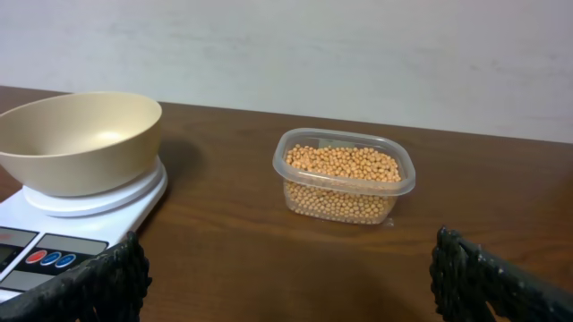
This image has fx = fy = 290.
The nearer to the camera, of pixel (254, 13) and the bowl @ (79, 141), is the bowl @ (79, 141).
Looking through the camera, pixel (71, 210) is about 28.7cm away.
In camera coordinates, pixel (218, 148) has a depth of 48.8cm.
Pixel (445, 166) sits 46.9cm from the camera.
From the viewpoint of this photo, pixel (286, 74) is 58.0cm away.
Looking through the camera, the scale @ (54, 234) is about 28.8cm away.
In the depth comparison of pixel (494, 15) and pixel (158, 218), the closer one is pixel (158, 218).
